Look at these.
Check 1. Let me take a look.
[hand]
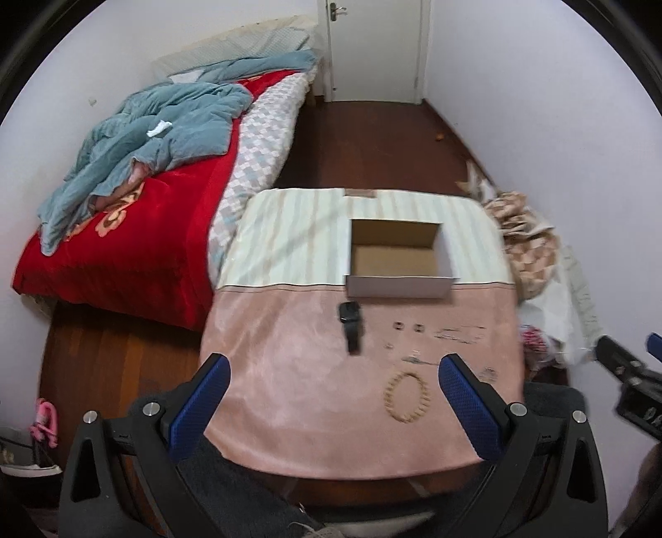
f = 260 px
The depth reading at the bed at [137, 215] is 518 mm.
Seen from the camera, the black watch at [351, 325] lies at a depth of 370 mm.
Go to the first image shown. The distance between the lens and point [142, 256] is 481 mm.
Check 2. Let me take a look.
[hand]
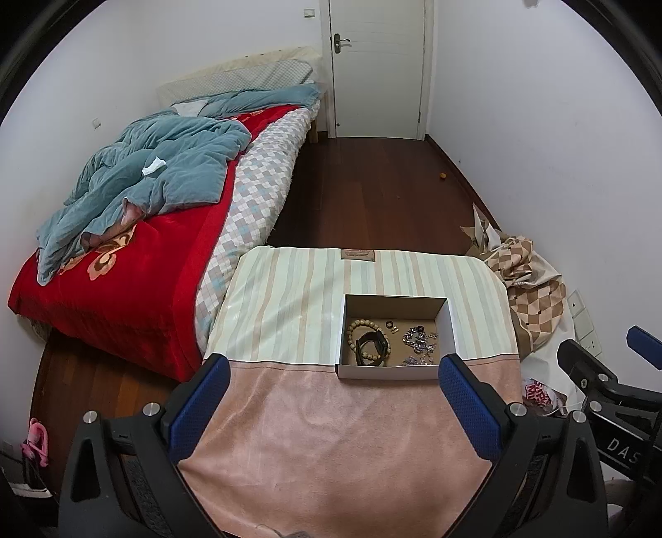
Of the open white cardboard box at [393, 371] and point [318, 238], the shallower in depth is the open white cardboard box at [393, 371].
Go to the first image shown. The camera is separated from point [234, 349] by 393 mm.
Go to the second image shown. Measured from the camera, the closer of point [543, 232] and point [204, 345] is point [204, 345].
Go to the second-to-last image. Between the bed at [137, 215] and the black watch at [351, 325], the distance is 623 mm.
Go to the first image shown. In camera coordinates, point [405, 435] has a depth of 317 mm.
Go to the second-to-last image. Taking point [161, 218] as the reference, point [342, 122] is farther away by 1217 mm.
